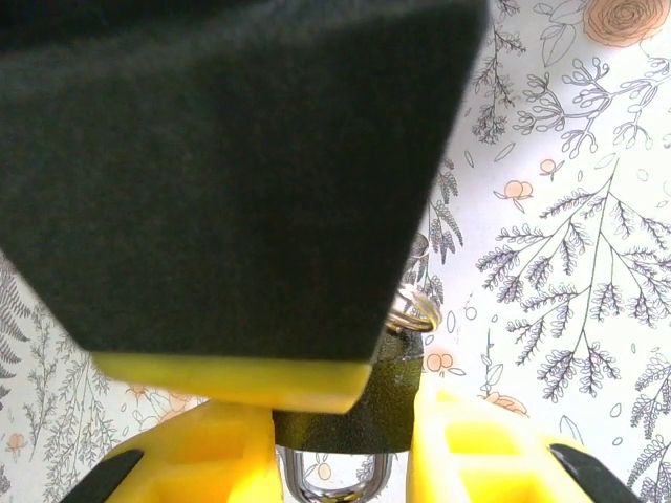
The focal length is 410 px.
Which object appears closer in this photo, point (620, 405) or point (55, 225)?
point (55, 225)

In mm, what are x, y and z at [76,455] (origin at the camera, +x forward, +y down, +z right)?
(295, 148, -192)

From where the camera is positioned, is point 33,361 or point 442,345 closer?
point 442,345

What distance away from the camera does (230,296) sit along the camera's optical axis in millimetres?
40

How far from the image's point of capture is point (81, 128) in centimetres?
3.5

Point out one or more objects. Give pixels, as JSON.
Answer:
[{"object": "key ring", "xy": [416, 310]}]

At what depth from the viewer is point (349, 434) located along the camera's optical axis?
0.073m

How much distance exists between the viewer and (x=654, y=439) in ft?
0.575

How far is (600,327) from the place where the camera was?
0.623 ft

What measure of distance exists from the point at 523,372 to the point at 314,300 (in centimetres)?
19.2

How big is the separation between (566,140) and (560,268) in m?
0.067

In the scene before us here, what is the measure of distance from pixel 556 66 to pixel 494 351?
0.510 feet

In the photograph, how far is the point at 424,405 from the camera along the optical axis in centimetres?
7.7

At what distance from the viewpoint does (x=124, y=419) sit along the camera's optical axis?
284 mm

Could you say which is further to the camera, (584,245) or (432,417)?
(584,245)

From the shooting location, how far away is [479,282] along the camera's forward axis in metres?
0.213

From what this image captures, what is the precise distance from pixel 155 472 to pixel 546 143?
0.734ft

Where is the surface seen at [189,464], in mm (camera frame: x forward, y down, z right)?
(60, 32, -22)
